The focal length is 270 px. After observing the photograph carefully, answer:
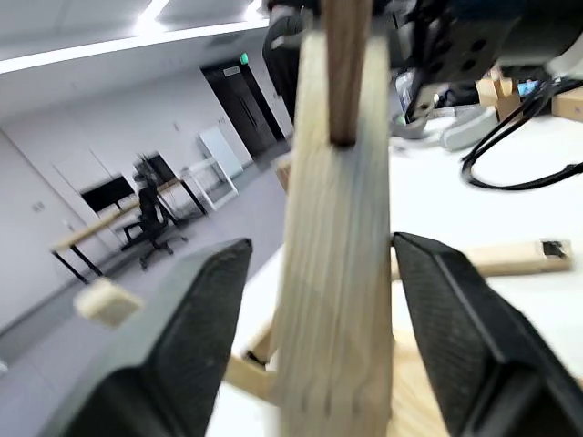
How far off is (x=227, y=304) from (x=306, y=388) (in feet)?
0.118

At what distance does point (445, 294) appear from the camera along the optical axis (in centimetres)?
6.4

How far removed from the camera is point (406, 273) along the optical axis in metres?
0.091

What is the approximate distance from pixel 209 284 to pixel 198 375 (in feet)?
0.068

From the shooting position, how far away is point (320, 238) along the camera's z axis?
94 millimetres

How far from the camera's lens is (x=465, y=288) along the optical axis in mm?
61

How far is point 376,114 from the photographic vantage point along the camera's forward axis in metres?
0.108

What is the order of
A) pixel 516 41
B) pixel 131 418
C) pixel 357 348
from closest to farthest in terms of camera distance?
pixel 131 418 < pixel 357 348 < pixel 516 41

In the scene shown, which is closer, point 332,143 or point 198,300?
point 198,300

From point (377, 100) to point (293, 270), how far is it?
0.076m

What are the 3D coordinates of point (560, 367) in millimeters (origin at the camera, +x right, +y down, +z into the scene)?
(45, 24, 47)

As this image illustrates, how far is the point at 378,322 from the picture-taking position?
8.6 cm

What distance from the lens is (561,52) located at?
0.480ft

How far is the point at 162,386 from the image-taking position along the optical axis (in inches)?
2.04

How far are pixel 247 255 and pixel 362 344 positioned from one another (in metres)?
0.048

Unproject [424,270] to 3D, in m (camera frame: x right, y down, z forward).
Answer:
(0.034, 0.011, 0.077)

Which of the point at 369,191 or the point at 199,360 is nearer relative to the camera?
the point at 199,360

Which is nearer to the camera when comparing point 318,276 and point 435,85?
point 318,276

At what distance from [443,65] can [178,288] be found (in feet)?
0.550

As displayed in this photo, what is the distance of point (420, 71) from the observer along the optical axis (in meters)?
0.159

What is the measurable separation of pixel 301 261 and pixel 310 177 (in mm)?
31

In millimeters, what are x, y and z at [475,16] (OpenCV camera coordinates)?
(80, -100, 126)

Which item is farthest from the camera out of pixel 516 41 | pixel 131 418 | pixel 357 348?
pixel 516 41
